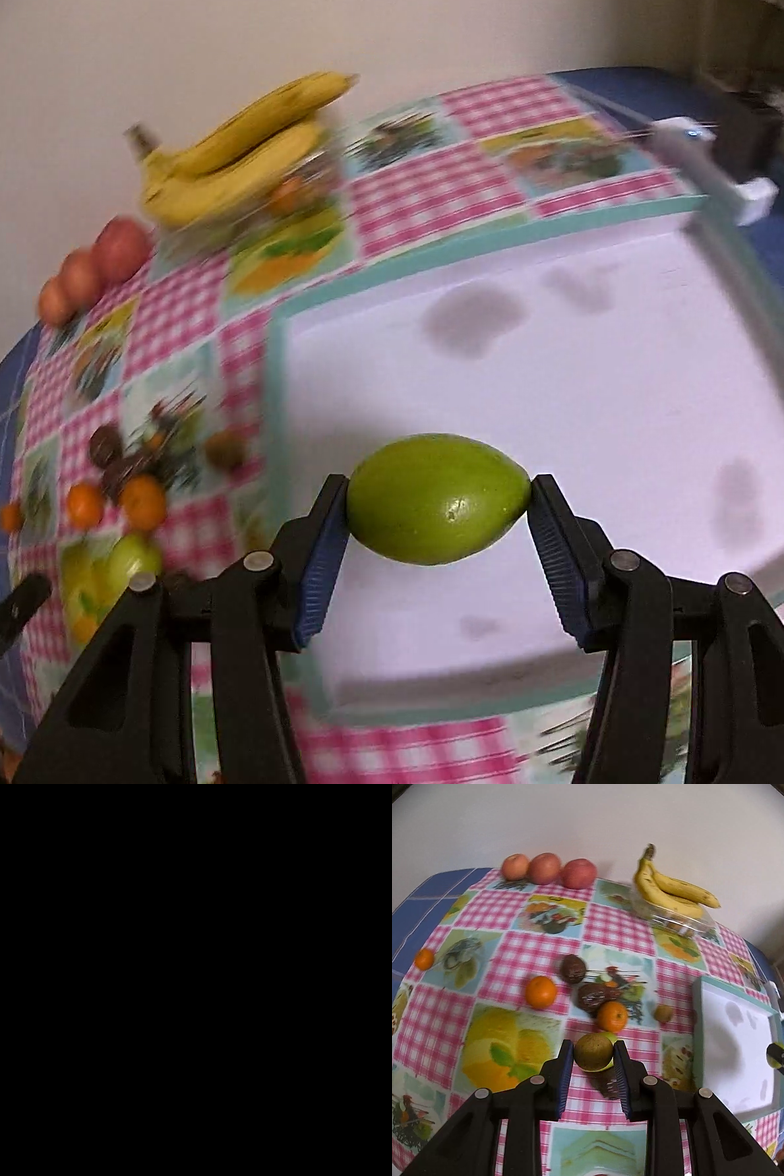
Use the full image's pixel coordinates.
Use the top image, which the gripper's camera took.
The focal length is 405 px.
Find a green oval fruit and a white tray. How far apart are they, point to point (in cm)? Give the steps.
Green oval fruit: pixel (439, 497), depth ≈ 9.7 cm
White tray: pixel (571, 389), depth ≈ 20.1 cm
Difference across the image ≈ 7.3 cm
Depth difference = 20.1 - 9.7 = 10.4 cm
Straight-line distance = √(difference across the image² + depth difference²) = √(7.3² + 10.4²) = 12.7 cm
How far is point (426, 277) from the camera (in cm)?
23.5
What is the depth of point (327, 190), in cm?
30.9
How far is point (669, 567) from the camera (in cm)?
15.2
